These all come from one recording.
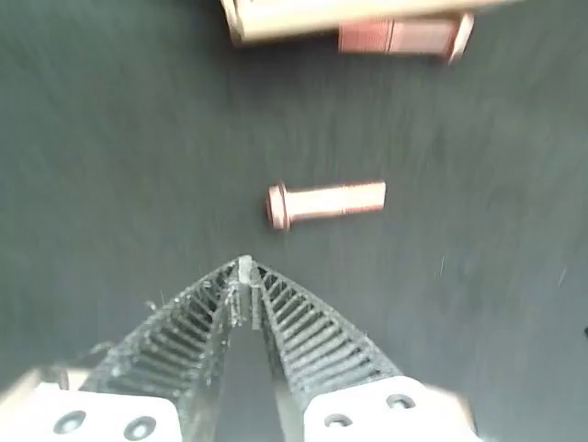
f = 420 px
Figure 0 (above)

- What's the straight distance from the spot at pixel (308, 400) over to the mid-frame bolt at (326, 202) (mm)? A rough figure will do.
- approximately 161 mm
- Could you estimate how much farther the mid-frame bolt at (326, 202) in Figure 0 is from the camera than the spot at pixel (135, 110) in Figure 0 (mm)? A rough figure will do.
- approximately 33 mm
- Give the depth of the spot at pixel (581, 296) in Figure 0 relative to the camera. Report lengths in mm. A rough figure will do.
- approximately 287 mm
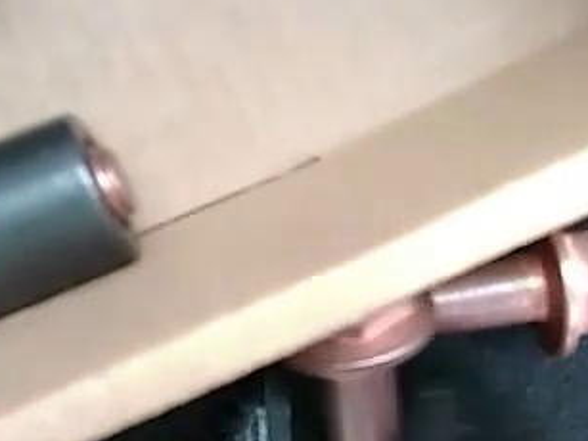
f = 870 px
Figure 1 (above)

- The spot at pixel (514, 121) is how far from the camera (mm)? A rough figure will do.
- approximately 82 mm
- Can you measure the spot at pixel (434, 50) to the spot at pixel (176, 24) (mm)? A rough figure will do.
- approximately 28 mm
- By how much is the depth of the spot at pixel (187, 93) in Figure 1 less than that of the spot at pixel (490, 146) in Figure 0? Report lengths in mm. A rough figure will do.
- 151 mm
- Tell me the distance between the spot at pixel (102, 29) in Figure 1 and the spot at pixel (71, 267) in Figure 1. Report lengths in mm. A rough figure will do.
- approximately 26 mm
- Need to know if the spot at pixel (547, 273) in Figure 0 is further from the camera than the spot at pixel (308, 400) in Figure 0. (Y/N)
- Y
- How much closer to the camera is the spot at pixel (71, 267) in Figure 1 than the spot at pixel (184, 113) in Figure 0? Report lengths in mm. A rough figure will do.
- 122 mm
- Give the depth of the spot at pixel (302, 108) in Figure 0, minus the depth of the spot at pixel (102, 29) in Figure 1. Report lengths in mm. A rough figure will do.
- 127 mm
